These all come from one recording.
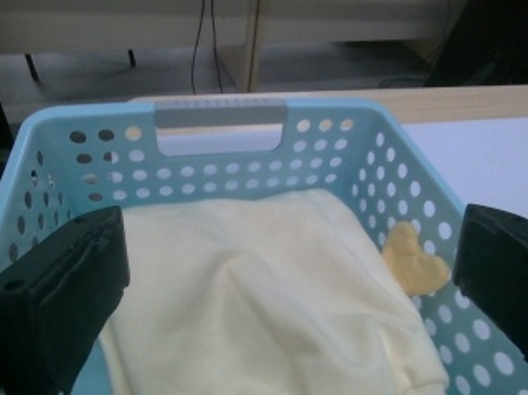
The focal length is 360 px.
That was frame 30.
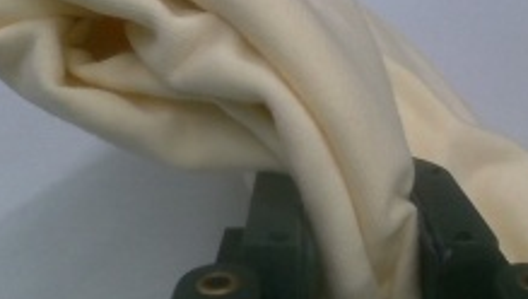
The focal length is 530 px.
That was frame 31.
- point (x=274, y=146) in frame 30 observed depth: 24.1 cm.
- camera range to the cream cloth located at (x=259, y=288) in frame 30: 16.5 cm.
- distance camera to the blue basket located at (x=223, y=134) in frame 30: 25.8 cm.
